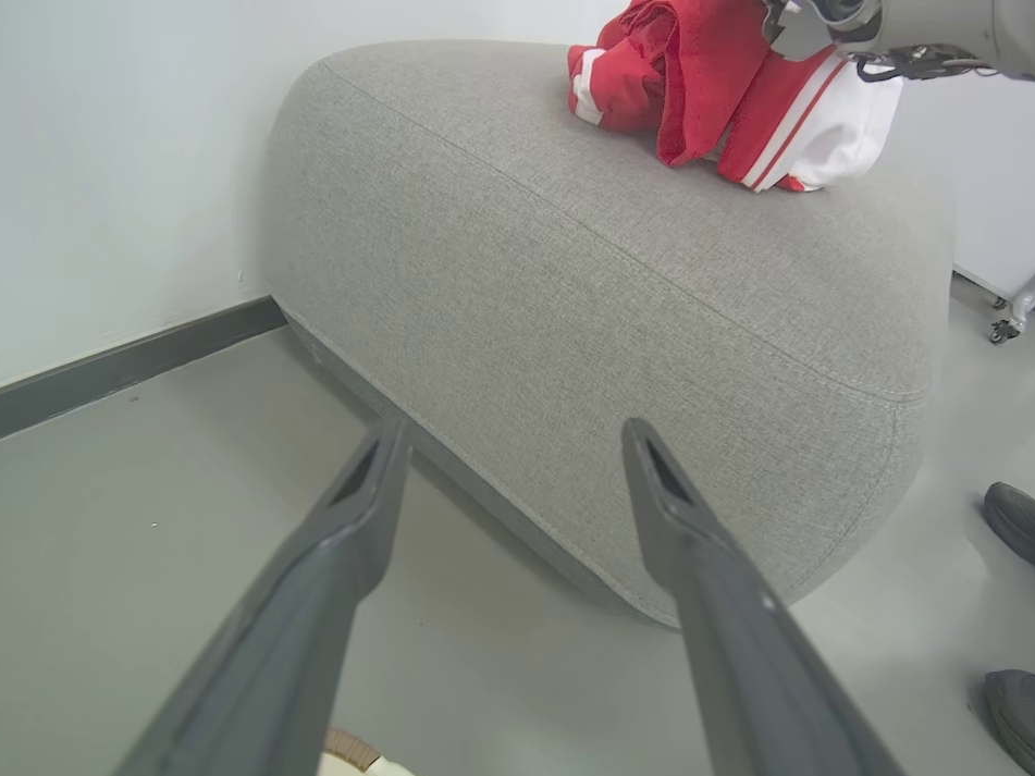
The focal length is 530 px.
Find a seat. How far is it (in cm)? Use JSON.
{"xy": [575, 284], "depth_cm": 33.9}
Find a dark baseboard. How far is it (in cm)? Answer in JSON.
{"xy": [29, 403], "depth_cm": 47.5}
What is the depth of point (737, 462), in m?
0.32
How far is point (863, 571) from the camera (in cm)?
66.5
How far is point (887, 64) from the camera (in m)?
0.32
